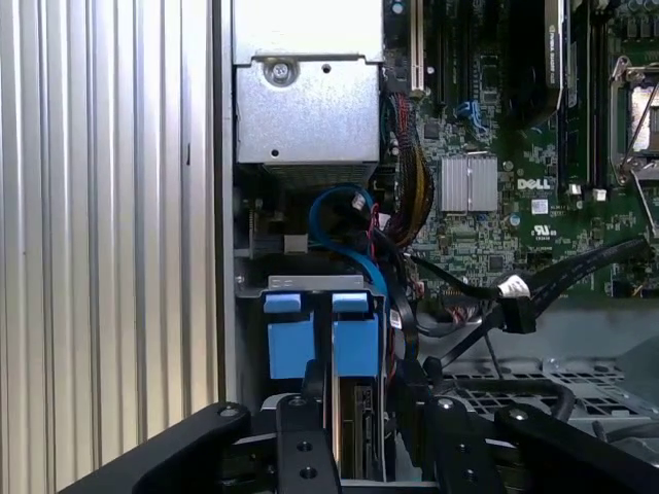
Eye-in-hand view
Q: What's the 3D distance the point at (283, 246) to the disk @ (356, 345) (millimeters)? Number only.
A: 67
Q: Is it the point at (403, 14) or the disk @ (356, 345) that's farther from the camera?
A: point at (403, 14)
Q: Guess how far the point at (3, 298) is from the lens. Give it in millimeters. Number only.
A: 344
Q: distance from camera to the point at (245, 72) (millimeters)? Number only.
A: 176
